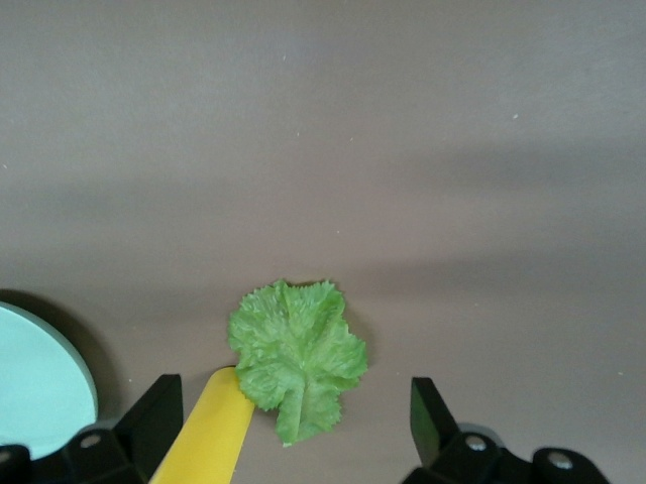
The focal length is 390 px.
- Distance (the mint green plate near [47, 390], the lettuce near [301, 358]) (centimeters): 24.8
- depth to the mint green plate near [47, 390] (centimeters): 36.6
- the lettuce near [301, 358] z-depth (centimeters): 33.3
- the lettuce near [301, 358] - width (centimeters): 10.3
